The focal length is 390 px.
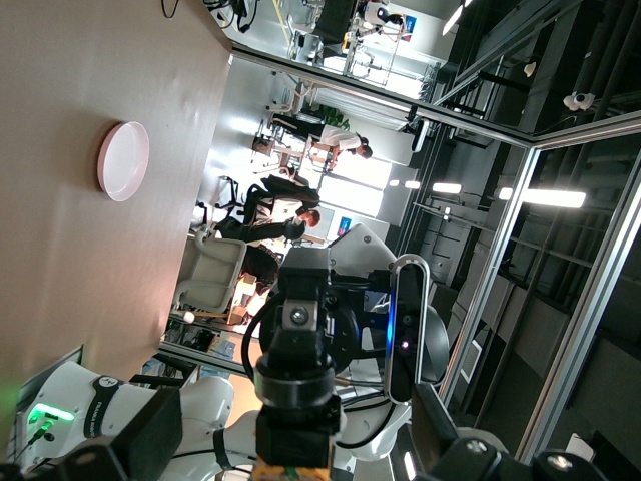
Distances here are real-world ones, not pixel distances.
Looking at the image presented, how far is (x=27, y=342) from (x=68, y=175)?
1.070 ft

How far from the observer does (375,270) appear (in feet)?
1.189

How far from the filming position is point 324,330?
0.976 ft

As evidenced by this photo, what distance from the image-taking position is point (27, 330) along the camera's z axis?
2.365 ft

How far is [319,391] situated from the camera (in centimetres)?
27.5

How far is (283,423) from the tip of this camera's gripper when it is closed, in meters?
0.130

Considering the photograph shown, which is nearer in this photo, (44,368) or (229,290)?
(44,368)

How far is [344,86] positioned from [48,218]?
3.321 feet

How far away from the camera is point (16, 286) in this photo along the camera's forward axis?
0.660 m

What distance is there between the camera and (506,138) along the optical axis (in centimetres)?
138.8

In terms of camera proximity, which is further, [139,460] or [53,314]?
[53,314]

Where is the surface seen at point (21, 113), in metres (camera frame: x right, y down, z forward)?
(-0.450, -0.195, 0.573)

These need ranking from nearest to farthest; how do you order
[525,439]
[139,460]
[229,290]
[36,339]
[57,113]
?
1. [139,460]
2. [57,113]
3. [36,339]
4. [525,439]
5. [229,290]

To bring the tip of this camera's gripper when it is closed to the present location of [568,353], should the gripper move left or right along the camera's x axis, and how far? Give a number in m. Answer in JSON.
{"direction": "right", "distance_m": 0.589}

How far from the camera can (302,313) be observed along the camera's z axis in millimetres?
287

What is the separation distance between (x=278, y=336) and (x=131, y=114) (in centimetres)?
78.6

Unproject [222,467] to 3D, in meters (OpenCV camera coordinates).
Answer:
(-0.198, 0.436, 0.754)

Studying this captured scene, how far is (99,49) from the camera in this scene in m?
0.698

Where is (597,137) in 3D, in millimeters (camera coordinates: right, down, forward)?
(757, -296, 1063)

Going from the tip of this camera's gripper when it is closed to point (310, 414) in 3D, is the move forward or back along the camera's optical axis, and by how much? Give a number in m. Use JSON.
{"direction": "forward", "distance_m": 0.112}

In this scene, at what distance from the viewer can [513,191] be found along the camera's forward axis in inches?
56.74

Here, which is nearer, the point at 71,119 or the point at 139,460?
the point at 139,460

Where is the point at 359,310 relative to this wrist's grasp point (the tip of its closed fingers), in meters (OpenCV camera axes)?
(0.043, -0.002, 0.194)

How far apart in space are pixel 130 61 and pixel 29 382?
26.88 inches

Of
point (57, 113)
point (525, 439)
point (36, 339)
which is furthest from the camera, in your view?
point (525, 439)

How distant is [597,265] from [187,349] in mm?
1390

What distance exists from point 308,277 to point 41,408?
2.623ft
